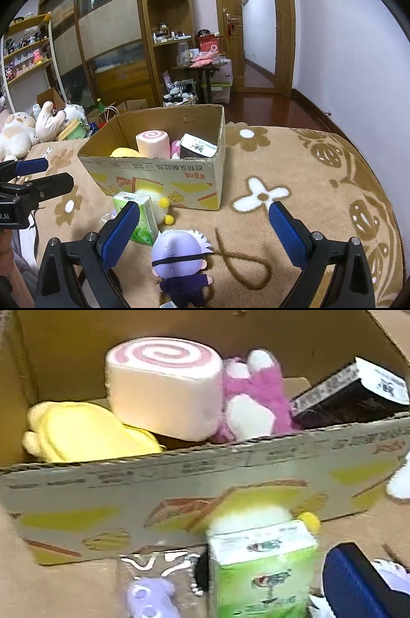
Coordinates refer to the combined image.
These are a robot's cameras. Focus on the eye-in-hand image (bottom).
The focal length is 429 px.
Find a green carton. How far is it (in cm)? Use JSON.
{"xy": [256, 584], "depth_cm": 19.5}
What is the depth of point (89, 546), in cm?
24.6
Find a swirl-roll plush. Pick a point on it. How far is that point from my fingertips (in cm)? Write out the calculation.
Where the fingertips would meet: pixel (156, 539), depth ~ 13.1 cm
Swirl-roll plush: pixel (163, 384), depth ~ 27.1 cm
Forward = object depth - fingertip depth = 27.1 - 13.1 = 14.0 cm
Right of the fingertips ~ 0.4 cm
Down from the fingertips ~ -6.2 cm
Distance = sqrt(forward**2 + right**2 + down**2) = sqrt(14.0**2 + 0.4**2 + (-6.2)**2) = 15.3 cm
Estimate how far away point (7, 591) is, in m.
0.246
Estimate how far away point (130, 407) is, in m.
0.291
